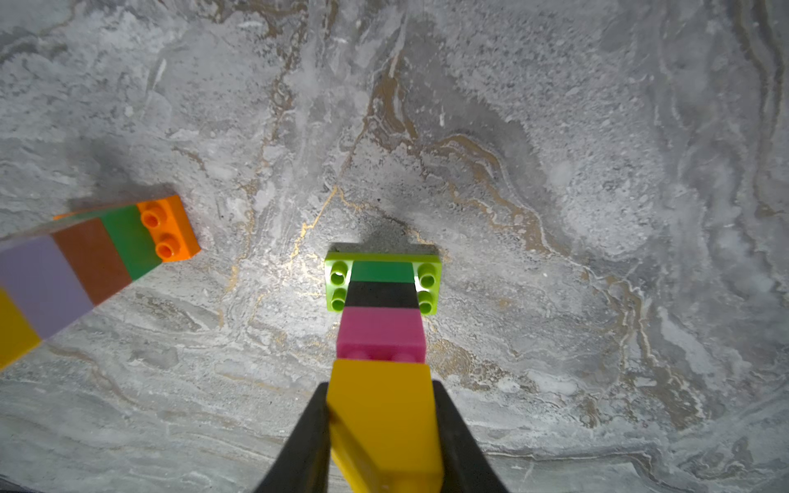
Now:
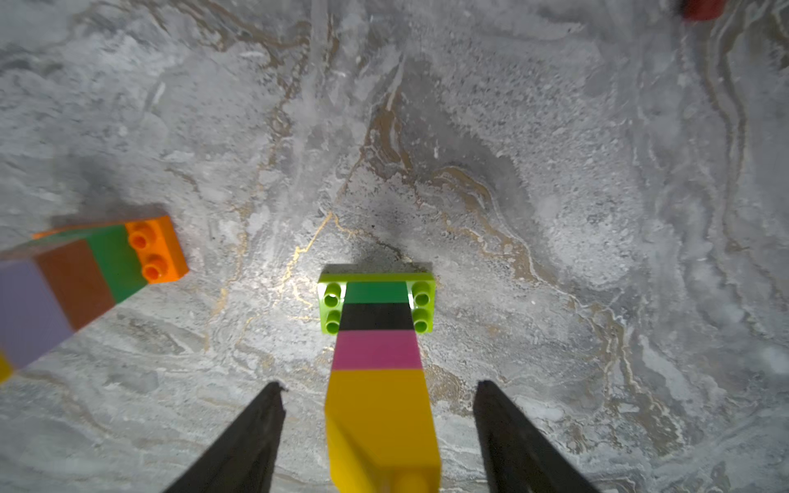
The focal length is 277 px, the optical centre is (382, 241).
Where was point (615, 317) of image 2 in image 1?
[632, 288]
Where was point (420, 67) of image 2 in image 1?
[423, 28]
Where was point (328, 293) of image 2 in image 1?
[334, 272]
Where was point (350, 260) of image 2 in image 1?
[357, 236]
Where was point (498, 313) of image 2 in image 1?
[508, 286]
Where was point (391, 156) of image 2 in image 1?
[395, 126]
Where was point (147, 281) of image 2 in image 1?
[161, 260]
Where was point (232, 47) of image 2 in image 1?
[229, 18]
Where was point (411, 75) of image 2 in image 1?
[414, 37]
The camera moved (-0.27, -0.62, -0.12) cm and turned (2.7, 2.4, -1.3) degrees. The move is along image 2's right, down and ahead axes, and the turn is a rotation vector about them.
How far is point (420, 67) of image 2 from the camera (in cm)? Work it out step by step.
Same point in image 1: (423, 28)
Lens distortion: small, but non-square pixels can throw off triangulation
Depth ≈ 12.5 cm
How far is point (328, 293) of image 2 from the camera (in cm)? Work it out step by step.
Same point in image 1: (334, 272)
Lens distortion: small
With the camera's turn undone = (334, 272) rotated by (-2.7, -2.4, 1.3) degrees = (321, 284)
Parallax in y = 284 - 293 = -9 px, too small to triangulate
Depth ≈ 14.7 cm
